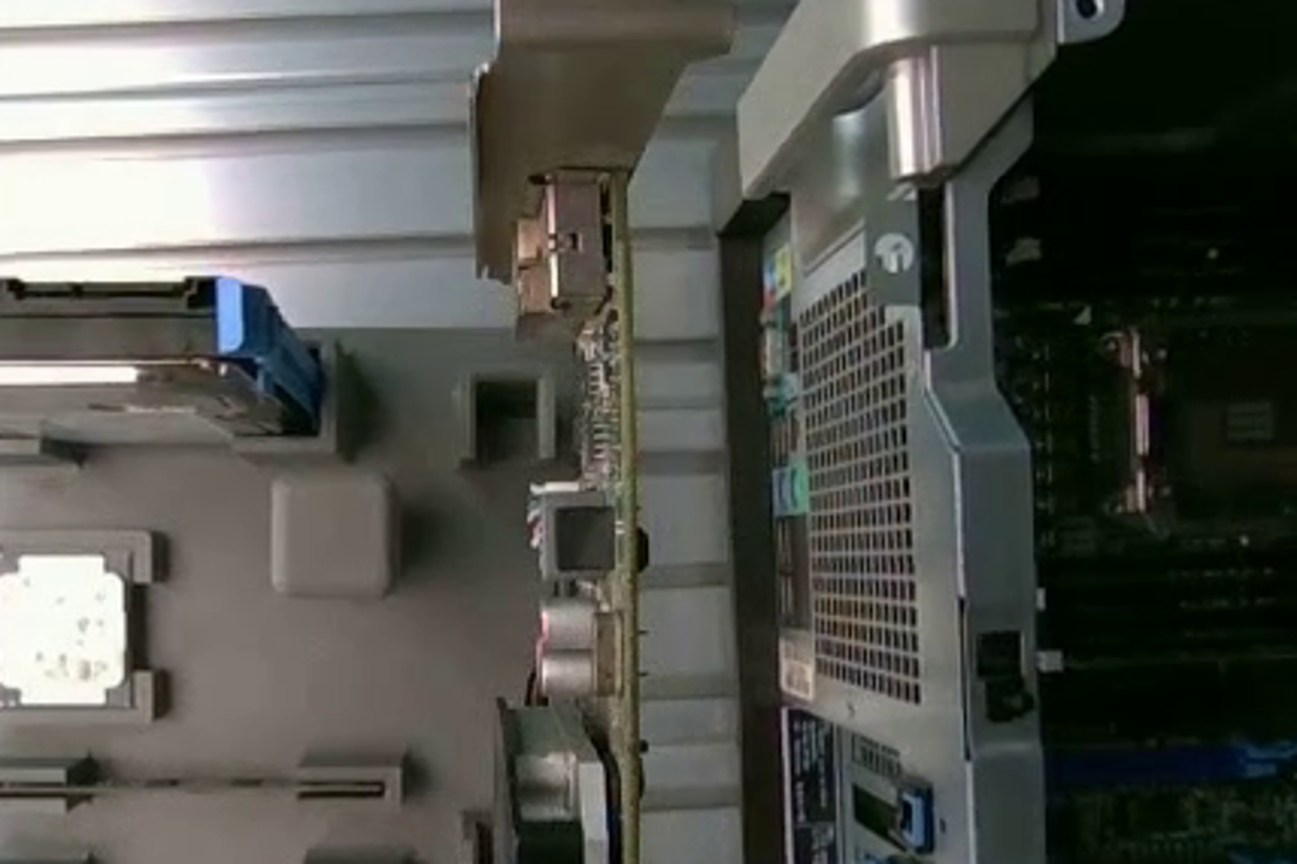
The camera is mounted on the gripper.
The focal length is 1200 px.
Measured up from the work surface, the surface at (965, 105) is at 6.1 inches.
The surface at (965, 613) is 6.1 inches above the work surface.
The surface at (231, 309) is 6.3 inches above the work surface.
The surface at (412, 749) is 0.0 inches above the work surface.
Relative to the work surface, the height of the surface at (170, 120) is 0.0 inches.
